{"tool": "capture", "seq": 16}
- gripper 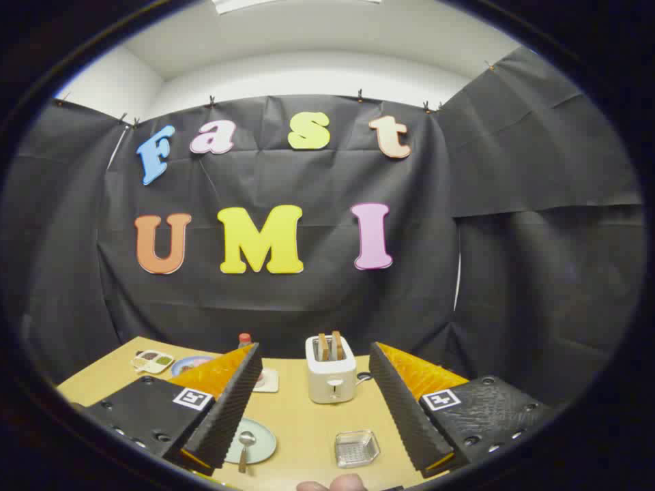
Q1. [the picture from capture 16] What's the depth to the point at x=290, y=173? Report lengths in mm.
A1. 912 millimetres

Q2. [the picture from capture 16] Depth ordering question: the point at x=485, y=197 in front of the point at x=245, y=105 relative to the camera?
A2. yes

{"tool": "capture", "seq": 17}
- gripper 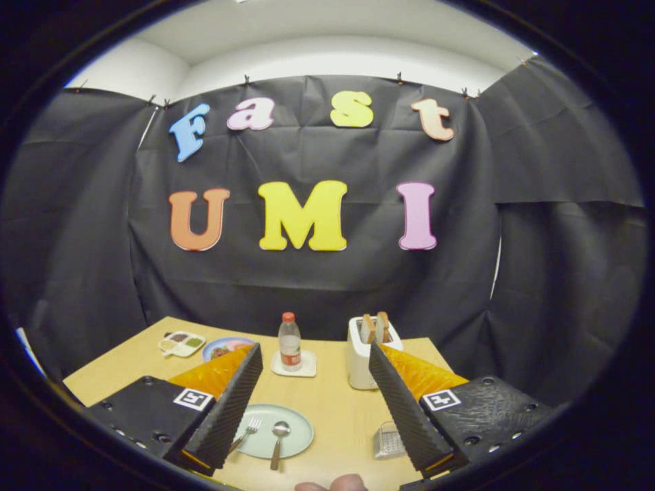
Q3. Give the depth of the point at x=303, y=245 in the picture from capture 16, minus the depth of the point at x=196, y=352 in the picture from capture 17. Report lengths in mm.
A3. 337 millimetres

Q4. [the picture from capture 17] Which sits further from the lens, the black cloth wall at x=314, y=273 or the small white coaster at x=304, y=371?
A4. the black cloth wall

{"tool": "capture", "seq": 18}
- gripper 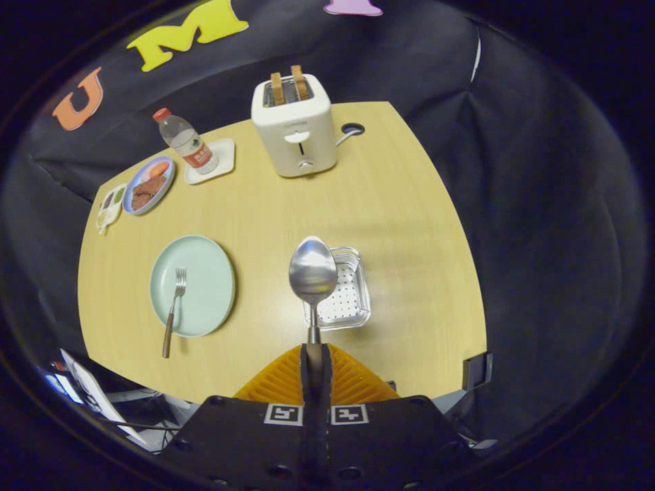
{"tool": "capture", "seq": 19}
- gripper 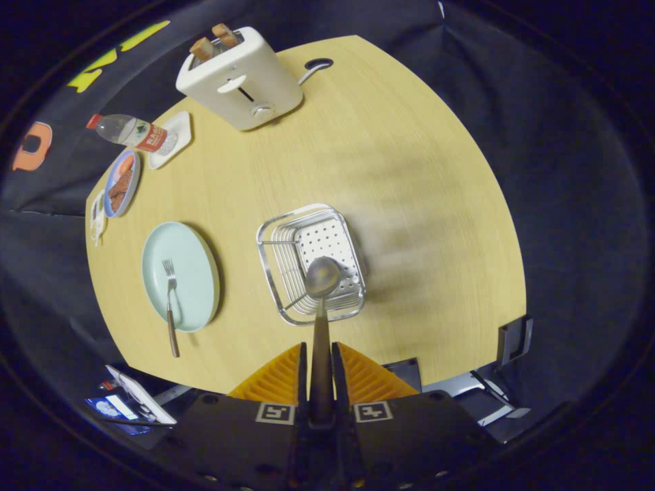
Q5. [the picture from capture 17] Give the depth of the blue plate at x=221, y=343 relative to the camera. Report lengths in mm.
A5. 626 millimetres

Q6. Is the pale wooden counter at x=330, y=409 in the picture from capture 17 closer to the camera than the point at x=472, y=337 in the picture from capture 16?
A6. yes

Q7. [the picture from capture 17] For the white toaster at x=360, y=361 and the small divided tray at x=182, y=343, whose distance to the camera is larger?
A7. the small divided tray

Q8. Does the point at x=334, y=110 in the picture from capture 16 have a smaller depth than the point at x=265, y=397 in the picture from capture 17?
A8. no

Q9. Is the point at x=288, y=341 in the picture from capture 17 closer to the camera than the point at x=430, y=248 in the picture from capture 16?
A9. yes

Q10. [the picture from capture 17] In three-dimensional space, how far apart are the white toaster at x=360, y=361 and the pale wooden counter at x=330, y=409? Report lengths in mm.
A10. 170 millimetres

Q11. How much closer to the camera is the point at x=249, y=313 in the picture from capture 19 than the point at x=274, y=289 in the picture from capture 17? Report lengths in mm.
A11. 577 millimetres

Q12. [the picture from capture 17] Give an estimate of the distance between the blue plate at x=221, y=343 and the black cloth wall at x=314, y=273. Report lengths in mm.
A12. 477 millimetres

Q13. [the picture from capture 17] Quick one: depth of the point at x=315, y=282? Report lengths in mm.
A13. 875 millimetres

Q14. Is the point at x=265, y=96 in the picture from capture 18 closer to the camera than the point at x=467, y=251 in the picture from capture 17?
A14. yes

